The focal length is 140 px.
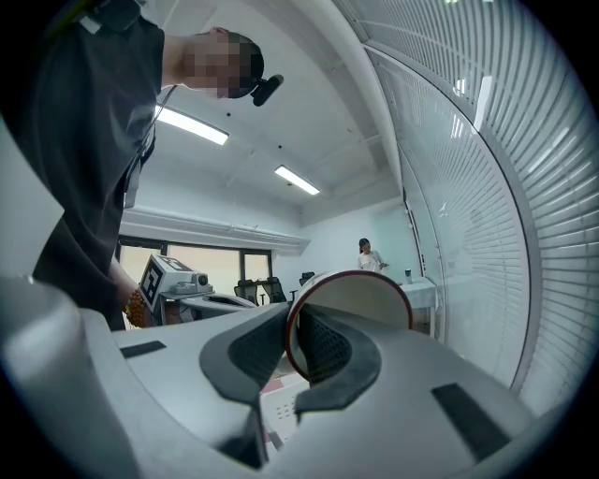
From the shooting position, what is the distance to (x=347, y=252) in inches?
144.01

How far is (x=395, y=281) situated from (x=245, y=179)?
14.076 ft

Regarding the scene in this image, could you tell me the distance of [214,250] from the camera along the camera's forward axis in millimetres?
2995

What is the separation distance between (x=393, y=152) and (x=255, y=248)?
3.639m

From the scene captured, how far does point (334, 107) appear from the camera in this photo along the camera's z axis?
176.6 cm

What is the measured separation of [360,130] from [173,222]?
12.461 ft

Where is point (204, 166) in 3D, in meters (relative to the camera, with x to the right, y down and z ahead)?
(-1.971, -1.488, 2.533)

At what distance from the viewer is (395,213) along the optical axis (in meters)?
3.004

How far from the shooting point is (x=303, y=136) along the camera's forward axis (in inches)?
93.69

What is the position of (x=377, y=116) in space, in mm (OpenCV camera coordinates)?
(1198, -1775, 1564)

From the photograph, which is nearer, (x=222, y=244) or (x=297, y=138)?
(x=297, y=138)

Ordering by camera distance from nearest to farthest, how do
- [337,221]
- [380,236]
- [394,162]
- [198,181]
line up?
[394,162]
[198,181]
[380,236]
[337,221]

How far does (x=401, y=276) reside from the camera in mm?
2707

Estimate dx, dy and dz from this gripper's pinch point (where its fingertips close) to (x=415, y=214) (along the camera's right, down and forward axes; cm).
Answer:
(188.6, -38.8, 175.7)

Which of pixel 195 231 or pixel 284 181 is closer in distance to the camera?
pixel 195 231

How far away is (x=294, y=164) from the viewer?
2.985 meters

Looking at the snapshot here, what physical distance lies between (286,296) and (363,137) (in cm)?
441.3

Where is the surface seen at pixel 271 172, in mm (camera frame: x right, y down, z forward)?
(-595, -1500, 3174)

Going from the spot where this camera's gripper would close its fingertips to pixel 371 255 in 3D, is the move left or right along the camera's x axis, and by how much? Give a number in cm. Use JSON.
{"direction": "right", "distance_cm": 127.7}

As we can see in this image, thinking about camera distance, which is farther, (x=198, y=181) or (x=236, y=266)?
(x=236, y=266)

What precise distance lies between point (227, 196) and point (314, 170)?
2175 mm

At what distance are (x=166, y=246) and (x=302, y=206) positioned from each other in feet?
13.582

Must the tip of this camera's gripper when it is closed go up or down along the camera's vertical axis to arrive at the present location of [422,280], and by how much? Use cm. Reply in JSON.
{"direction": "down", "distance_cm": 57.3}

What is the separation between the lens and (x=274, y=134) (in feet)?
7.426

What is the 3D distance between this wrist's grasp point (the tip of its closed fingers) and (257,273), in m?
3.890

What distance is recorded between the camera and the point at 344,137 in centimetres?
245.7

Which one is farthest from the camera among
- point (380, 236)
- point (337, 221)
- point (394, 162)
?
point (337, 221)
